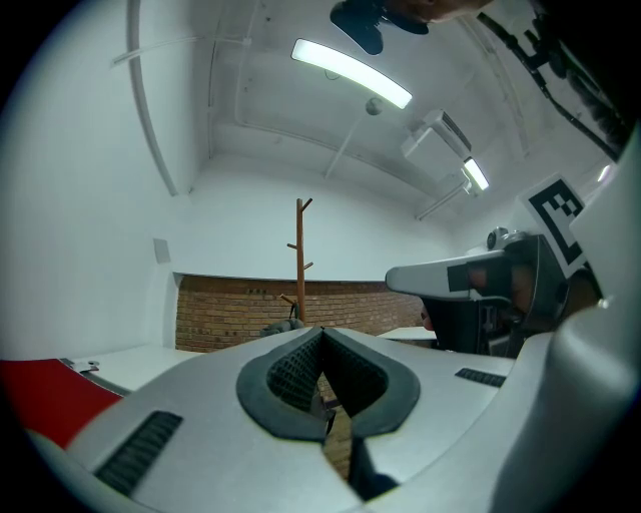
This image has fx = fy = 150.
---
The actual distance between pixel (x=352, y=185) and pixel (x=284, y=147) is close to 4 feet.
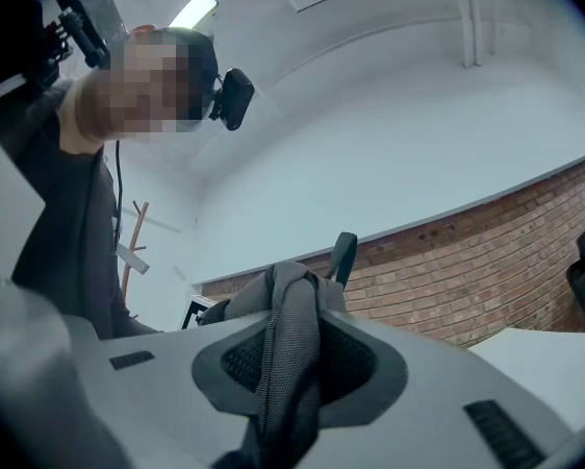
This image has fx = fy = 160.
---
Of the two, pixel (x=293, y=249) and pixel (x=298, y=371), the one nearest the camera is pixel (x=298, y=371).
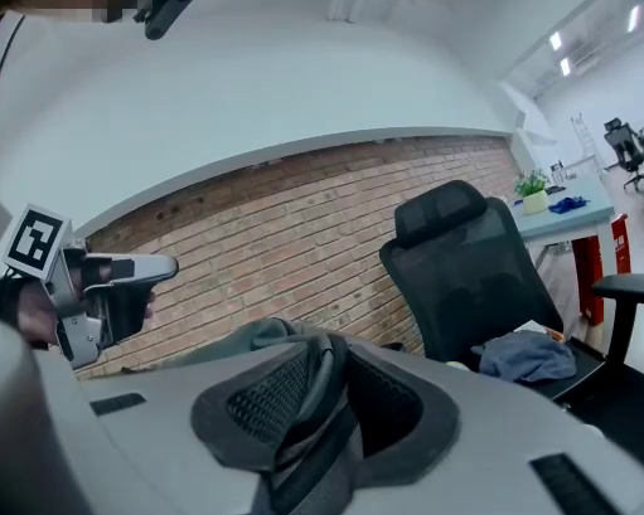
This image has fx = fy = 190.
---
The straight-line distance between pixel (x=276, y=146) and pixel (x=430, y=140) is 4 feet.
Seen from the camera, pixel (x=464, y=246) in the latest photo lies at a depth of 2 feet.
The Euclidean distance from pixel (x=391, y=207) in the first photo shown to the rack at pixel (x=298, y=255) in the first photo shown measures 8 feet.
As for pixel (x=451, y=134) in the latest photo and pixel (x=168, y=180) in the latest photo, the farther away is pixel (x=451, y=134) in the latest photo.
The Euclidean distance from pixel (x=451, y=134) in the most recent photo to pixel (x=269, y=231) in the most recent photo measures 5 feet.
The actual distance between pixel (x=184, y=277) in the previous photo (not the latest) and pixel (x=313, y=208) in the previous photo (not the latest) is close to 6 feet.
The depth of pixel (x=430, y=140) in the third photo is 4 feet.
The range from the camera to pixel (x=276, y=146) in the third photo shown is 2 feet.
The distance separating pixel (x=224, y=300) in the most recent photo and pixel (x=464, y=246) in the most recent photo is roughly 3 feet.
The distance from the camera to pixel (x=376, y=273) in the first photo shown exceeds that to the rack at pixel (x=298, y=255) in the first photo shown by 4 feet.
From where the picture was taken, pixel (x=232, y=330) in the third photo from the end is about 4 feet away.
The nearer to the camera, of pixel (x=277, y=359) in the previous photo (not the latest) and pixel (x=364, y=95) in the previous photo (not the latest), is pixel (x=277, y=359) in the previous photo (not the latest).
